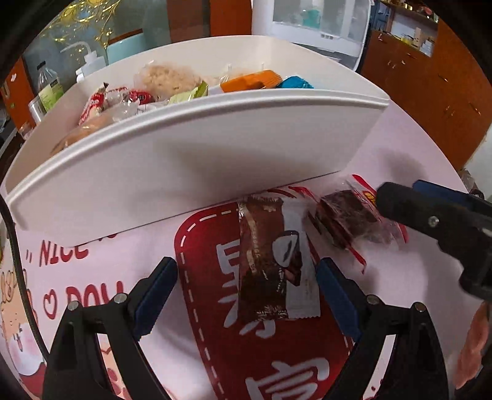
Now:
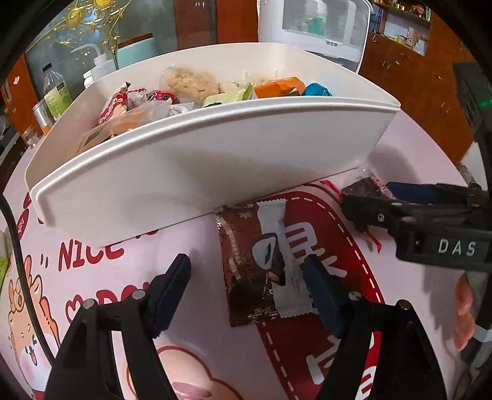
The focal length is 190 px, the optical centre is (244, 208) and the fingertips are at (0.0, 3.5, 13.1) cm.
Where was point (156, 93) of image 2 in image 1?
[131, 92]
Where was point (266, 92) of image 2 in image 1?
[232, 87]
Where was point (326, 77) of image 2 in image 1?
[309, 70]
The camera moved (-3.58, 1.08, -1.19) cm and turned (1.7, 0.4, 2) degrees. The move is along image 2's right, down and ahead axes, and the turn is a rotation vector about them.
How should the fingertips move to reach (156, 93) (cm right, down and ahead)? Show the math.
Match in image 1: (131, 92)
Lens distortion: too large to triangulate
Estimated depth ≈ 19.0 cm
Right of the camera ≈ -11.3 cm
Down from the camera ≈ -14.7 cm
From the fingertips = (right, down, depth) - fingertips = (-11.3, -14.7, 19.0) - (0.0, 3.5, 13.1) = (-11.3, -18.2, 5.9) cm
Between the fingers? no
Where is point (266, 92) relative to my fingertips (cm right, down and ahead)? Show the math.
Match in image 1: (232, 87)
Lens distortion: too large to triangulate
Estimated depth ≈ 15.6 cm
Right of the camera ≈ 2.1 cm
Down from the camera ≈ -11.1 cm
From the fingertips = (right, down, depth) - fingertips = (2.1, -11.1, 15.6) - (0.0, 3.5, 13.1) = (2.1, -14.6, 2.5) cm
Between the fingers? no
